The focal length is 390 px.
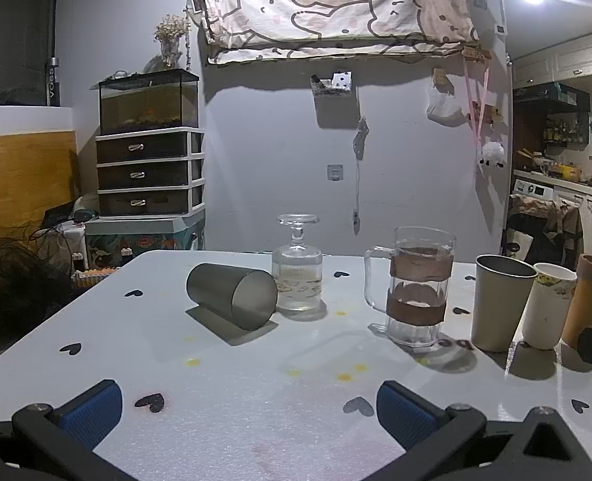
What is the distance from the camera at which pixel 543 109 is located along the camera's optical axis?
2.890 metres

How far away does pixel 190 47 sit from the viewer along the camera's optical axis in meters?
1.253

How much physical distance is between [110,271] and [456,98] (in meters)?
1.285

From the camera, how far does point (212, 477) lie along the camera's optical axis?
232mm

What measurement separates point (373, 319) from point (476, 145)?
1.029 m

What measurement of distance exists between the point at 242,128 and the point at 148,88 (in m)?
0.360

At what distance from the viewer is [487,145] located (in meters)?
1.231

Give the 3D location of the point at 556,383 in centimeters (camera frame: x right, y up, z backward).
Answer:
(30.3, -14.6, -34.3)

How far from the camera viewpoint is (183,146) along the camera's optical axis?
1.135 metres

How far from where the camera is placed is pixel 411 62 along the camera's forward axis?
121.2 centimetres

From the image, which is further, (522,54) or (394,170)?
(522,54)

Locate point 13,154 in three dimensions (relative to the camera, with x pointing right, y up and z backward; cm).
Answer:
(-90.2, 31.8, -99.2)

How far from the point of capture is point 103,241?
3.673 ft

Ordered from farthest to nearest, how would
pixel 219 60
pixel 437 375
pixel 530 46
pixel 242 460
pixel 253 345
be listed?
1. pixel 530 46
2. pixel 219 60
3. pixel 253 345
4. pixel 437 375
5. pixel 242 460

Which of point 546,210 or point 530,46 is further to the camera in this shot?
point 530,46

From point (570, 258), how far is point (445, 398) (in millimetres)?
1465

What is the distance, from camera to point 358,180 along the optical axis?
1.335 metres

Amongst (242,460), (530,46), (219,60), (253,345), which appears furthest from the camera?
(530,46)

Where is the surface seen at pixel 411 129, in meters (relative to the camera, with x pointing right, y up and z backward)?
(0.407, 0.393, -1.272)

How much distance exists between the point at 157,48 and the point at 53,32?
516mm

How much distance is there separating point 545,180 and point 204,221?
2.620 meters

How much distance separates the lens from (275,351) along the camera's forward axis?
16.38 inches

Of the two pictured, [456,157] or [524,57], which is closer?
[456,157]
